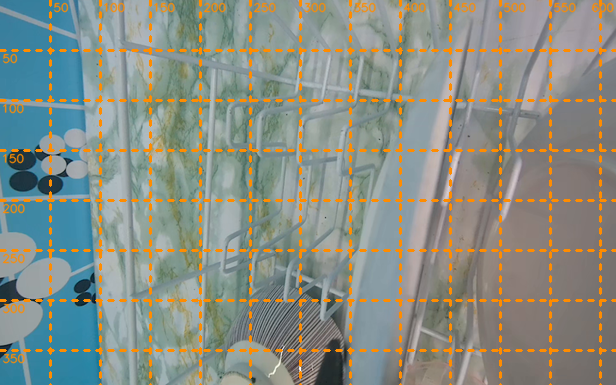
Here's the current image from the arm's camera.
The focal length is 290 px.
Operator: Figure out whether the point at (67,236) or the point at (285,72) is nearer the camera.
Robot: Pretty sure it's the point at (285,72).
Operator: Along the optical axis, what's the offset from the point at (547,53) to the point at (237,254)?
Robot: It's 6.5 inches farther away.
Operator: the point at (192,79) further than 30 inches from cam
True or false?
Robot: false
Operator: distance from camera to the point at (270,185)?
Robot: 11.0 inches, roughly.
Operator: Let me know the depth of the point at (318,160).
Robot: Its depth is about 9.8 inches.
